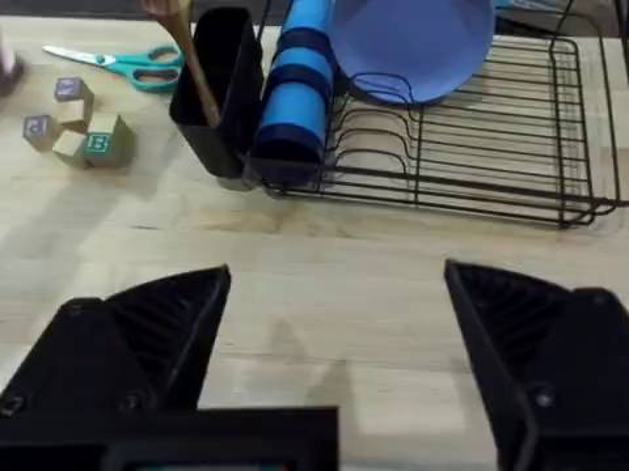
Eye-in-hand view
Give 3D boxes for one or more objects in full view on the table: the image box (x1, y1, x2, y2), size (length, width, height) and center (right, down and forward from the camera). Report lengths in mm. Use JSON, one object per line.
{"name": "wooden alphabet block", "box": [52, 130, 89, 169], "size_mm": [35, 34, 31], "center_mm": [-282, -99, 576]}
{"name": "wooden alphabet block", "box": [84, 113, 134, 167], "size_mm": [59, 40, 32], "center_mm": [-244, -111, 580]}
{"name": "wooden alphabet block", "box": [24, 115, 63, 152], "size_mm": [38, 32, 32], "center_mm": [-322, -121, 588]}
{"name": "wooden alphabet block", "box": [54, 77, 94, 107], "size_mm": [38, 27, 32], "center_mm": [-298, -174, 610]}

